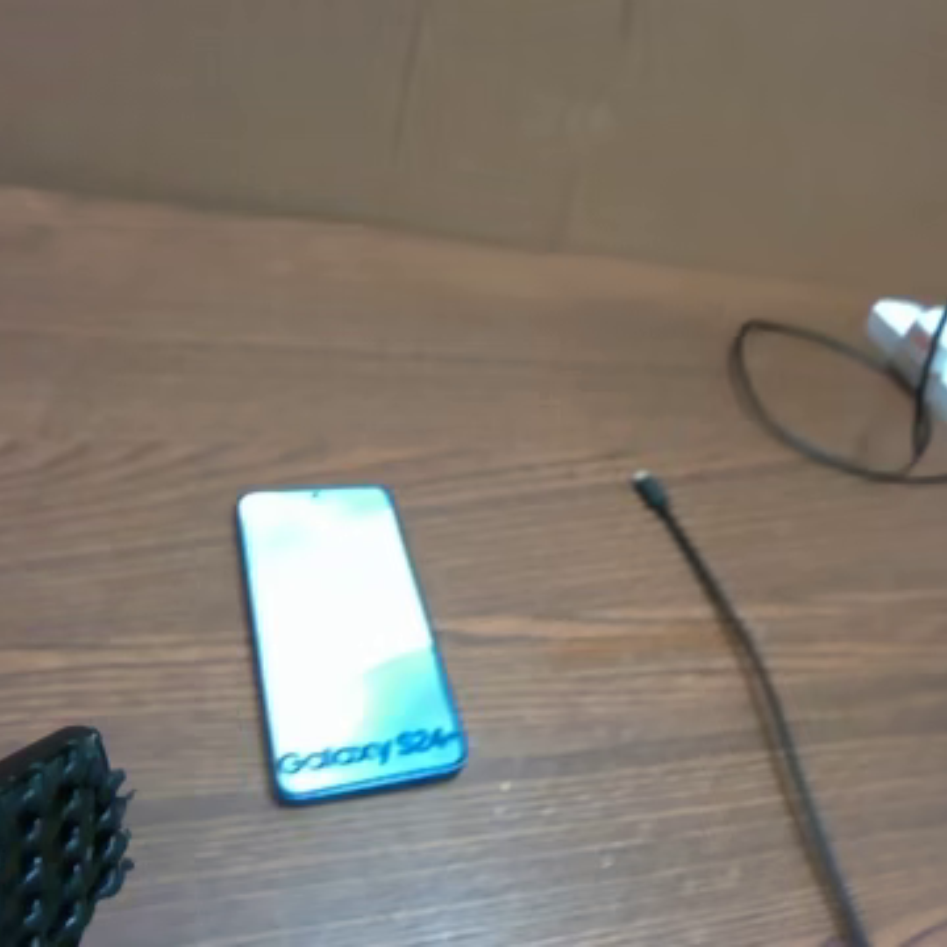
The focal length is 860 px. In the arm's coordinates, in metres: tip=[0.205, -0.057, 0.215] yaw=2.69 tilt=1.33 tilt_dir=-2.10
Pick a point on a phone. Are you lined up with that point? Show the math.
Phone: at (359, 701)
Spot straight below the gripper: below the picture
Offset right in the picture ≈ -0.008 m
Offset up in the picture ≈ 0.155 m
Picture right, in the arm's axes = (cos(yaw), sin(yaw)) = (cos(2.69), sin(2.69)) = (-0.900, 0.436)
Picture up, in the arm's axes = (-sin(yaw), cos(yaw)) = (-0.436, -0.900)
Move = offset right · picture right + offset up · picture up = -0.008 · (-0.900, 0.436) + 0.155 · (-0.436, -0.900) = (-0.060, -0.143) m
New position = tip + move = (0.205, -0.057) + (-0.060, -0.143) = (0.145, -0.200) m
Distance to move = √((-0.060)² + (-0.143)²) = 0.155 m
Lined up (within 0.02 m)? 0.155 ≥ 0.02, so no
